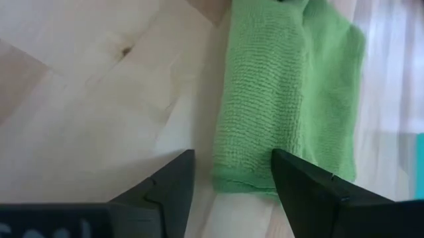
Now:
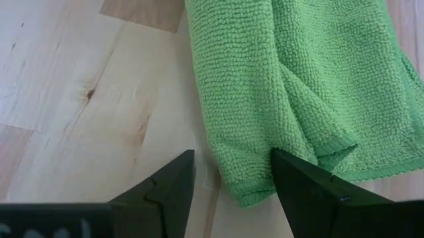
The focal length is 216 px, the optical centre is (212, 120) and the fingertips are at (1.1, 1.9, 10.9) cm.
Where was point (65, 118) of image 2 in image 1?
[92, 67]
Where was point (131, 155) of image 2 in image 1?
[153, 129]
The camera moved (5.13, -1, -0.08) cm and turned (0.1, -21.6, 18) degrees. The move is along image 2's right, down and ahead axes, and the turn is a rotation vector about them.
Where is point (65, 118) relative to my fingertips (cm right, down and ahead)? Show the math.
In image 1: (92, 67)
Lens distortion: small
Without the rotation = (92, 67) rotated by (-0.1, 21.6, -18) degrees = (174, 97)
Shift in x = 174 - 65 = 109 px
Pixels from centre = 174 - 212 = -38 px
Depth = (focal length × move right - pixels from centre × move ahead) / shift = (216 × 5.13 - (-38) × (-0.08)) / 109 = (1108.08 - 3.04) / 109 = 1105.04 / 109 = 10.1 cm
Right of the camera = (x - centre x) × depth / focal length = (65 - 212) × 10.1 / 216 = -6.9 cm
Down from the camera = (y - centre y) × depth / focal length = (118 - 120) × 10.1 / 216 = -0.1 cm
Offset = (right, down, depth) - fingertips = (-6.9, -0.1, 10.1) - (1.1, 1.9, 10.9) = (-8.0, -2.0, -0.8) cm
Is that point where the fingertips would close? no
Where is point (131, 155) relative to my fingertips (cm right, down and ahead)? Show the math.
In image 1: (153, 129)
Lens distortion: small
Without the rotation = (153, 129) rotated by (-0.1, 21.6, -18) degrees = (240, 134)
Shift in x = 240 - 131 = 109 px
Pixels from centre = 240 - 212 = 28 px
Depth = (focal length × move right - pixels from centre × move ahead) / shift = (216 × 5.13 - 28 × (-0.08)) / 109 = (1108.08 - (-2.24)) / 109 = 1110.32 / 109 = 10.2 cm
Right of the camera = (x - centre x) × depth / focal length = (131 - 212) × 10.2 / 216 = -3.8 cm
Down from the camera = (y - centre y) × depth / focal length = (155 - 120) × 10.2 / 216 = 1.7 cm
Offset = (right, down, depth) - fingertips = (-3.8, 1.7, 10.2) - (1.1, 1.9, 10.9) = (-4.9, -0.2, -0.7) cm
Is that point where the fingertips would close? maybe
